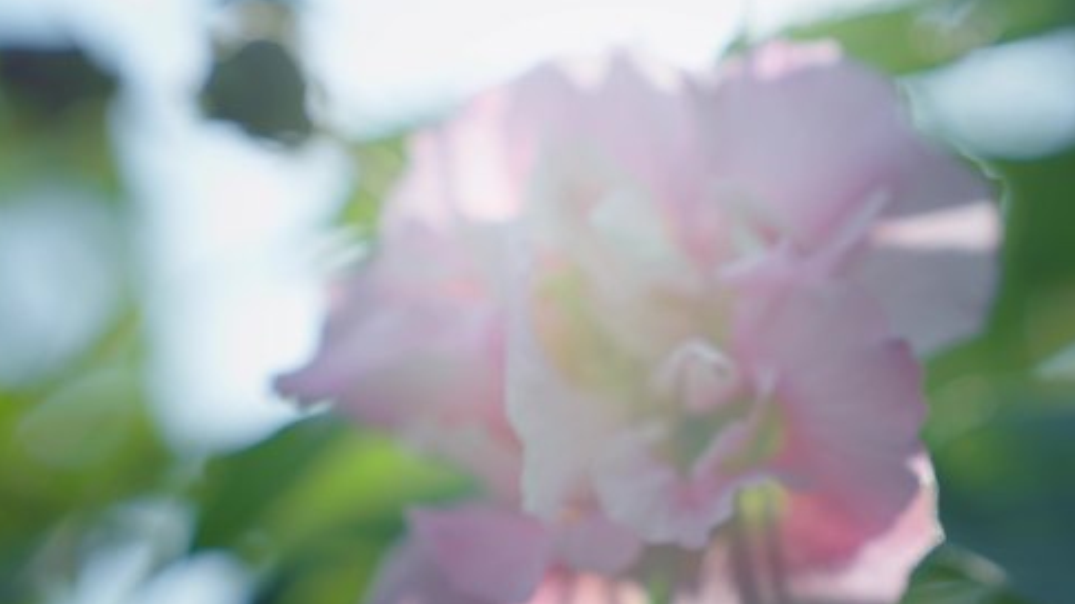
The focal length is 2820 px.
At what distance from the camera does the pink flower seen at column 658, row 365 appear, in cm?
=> Around 40 cm
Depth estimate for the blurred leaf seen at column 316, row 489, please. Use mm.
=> Around 450 mm
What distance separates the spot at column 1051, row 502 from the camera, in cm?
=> Around 41 cm
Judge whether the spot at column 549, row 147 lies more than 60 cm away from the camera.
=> No
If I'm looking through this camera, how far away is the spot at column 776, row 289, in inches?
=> Around 15 in
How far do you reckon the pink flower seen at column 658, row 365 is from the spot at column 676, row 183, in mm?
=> Around 26 mm
